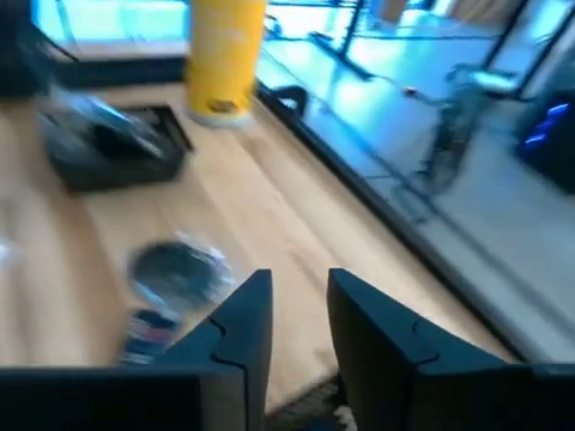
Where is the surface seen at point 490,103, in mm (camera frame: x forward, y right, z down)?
(3156, 1617, -894)

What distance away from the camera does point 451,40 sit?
14.049 ft

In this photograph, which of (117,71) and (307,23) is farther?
(307,23)

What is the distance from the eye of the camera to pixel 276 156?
1.866 ft

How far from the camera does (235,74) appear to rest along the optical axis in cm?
53.8

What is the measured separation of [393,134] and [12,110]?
2.300 m

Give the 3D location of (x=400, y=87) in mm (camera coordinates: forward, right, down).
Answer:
(3107, 893, -1009)

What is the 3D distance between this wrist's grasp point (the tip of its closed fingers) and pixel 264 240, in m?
0.335

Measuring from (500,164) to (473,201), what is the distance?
56.8 cm

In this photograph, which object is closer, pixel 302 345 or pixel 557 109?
pixel 302 345

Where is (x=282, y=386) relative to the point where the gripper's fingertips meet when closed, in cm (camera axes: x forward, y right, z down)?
(21.6, -1.0, 12.5)

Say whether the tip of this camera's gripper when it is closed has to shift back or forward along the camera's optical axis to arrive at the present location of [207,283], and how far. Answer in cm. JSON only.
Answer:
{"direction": "forward", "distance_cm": 25.8}

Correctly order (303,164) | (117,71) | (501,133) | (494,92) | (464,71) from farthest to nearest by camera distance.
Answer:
(464,71), (494,92), (501,133), (117,71), (303,164)

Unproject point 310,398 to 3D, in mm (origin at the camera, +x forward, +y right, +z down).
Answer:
(278, 17, 131)

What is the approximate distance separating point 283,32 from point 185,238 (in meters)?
3.391

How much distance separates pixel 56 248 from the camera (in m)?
0.371

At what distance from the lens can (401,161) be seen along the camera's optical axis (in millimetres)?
2302

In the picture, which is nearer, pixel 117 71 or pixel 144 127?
pixel 144 127

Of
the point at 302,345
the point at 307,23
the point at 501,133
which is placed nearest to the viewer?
the point at 302,345

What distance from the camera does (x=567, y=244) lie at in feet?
6.791

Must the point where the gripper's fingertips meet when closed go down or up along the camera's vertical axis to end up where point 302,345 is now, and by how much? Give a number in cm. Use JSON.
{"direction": "down", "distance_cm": 10.1}

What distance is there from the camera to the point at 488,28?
4590 mm

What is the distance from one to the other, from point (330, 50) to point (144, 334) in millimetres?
3475

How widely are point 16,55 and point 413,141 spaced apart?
2330mm

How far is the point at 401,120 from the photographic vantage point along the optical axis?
2.703 meters

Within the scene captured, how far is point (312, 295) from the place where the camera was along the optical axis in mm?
401

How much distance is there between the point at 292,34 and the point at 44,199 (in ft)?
11.228
